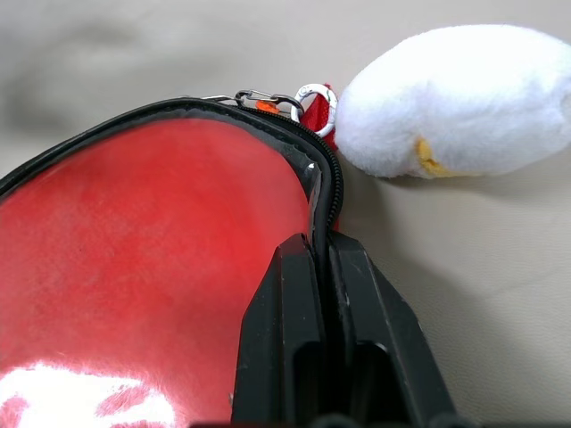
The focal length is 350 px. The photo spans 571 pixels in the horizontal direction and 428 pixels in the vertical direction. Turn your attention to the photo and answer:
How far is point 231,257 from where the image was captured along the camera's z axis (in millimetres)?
105

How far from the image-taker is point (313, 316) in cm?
6.3

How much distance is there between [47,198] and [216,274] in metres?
0.086

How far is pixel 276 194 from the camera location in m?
0.109

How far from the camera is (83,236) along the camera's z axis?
128 mm

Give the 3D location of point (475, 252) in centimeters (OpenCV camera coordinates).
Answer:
(5.9, 1.2, 10.5)

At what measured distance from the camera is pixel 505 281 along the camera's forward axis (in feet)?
0.327

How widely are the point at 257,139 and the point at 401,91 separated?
0.159 feet

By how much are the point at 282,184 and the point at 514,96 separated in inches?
2.55

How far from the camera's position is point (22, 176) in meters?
0.152

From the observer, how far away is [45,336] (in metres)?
0.114

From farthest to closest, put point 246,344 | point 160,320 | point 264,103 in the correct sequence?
point 264,103, point 160,320, point 246,344

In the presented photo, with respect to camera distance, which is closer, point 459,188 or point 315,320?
point 315,320

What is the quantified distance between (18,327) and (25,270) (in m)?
0.021

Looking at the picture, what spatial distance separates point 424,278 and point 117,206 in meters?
0.109

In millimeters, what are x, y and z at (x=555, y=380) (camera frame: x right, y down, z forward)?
(69, 42, 87)

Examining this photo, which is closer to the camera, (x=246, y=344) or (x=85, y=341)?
(x=246, y=344)

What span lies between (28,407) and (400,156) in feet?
0.442

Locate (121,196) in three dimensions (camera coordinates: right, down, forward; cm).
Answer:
(-5.9, -0.6, 13.2)

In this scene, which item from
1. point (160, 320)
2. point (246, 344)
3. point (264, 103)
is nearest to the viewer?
point (246, 344)

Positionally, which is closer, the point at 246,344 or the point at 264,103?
the point at 246,344

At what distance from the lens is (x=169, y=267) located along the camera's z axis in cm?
11.1

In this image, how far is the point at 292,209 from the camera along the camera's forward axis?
10.4 centimetres
